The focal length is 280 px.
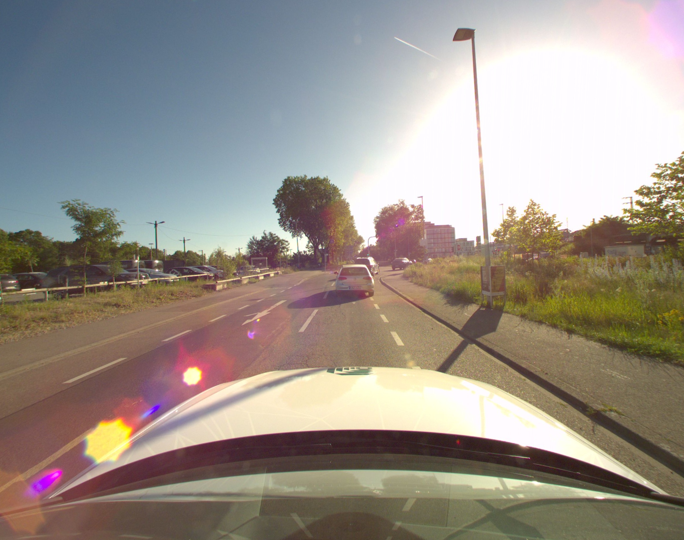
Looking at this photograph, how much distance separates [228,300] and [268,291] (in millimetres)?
3975

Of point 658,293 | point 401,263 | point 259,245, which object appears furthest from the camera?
point 259,245

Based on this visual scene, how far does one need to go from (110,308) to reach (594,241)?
252 ft

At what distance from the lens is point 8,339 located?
262 inches

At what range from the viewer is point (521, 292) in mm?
9289

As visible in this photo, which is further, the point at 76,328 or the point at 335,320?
the point at 76,328

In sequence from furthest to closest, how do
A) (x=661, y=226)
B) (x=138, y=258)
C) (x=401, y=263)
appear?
(x=401, y=263) > (x=138, y=258) > (x=661, y=226)

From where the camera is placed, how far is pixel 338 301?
1118 centimetres

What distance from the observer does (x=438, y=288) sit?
44.0 ft

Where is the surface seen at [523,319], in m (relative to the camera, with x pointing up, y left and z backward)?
(-1.12, -4.20, -6.37)

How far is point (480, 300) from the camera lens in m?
8.98

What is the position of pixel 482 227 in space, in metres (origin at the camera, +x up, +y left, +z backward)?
(1.29, -4.34, -8.42)

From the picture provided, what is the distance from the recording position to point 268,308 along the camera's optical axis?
10.0 m

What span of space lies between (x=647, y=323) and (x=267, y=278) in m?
25.9

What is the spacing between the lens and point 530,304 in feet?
25.5

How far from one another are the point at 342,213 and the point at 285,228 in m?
18.3

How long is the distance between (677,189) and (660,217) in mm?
1165

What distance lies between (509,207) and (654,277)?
2464 centimetres

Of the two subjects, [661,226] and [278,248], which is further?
[278,248]

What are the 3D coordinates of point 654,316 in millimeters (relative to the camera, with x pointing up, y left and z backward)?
(-917, -6342, -5558)

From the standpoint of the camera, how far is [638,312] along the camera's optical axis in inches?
226

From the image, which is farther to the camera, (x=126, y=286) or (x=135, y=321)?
(x=126, y=286)

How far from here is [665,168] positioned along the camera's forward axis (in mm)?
11495
